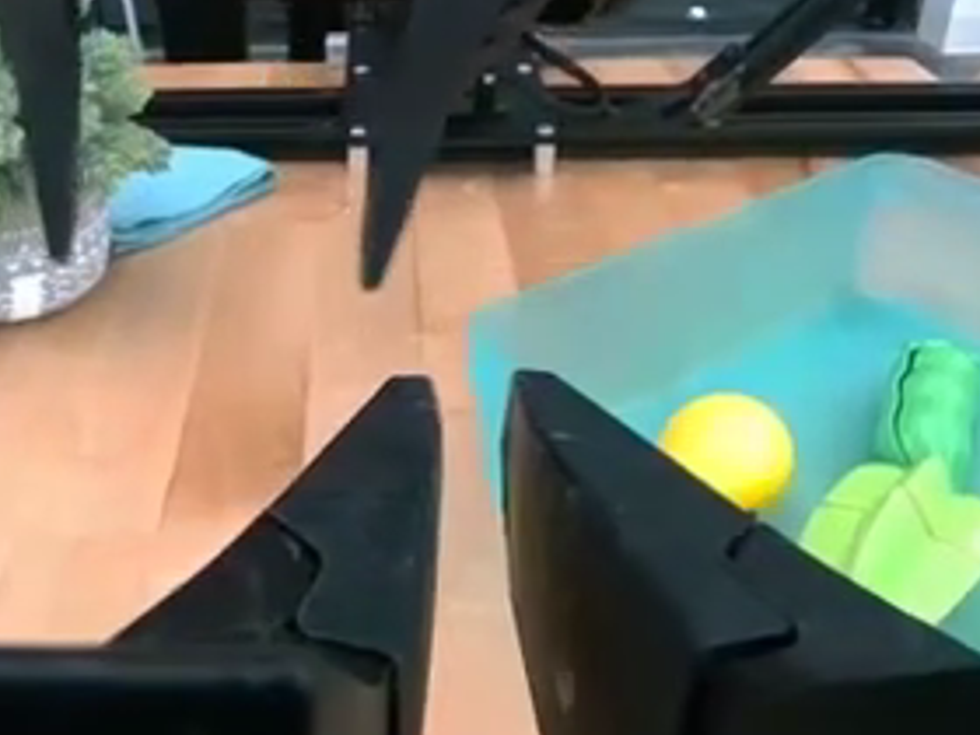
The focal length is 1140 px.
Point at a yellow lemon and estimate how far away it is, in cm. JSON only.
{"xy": [726, 439], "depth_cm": 36.8}
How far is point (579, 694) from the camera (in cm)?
7.8
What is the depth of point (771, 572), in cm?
6.7
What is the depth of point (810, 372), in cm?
46.8
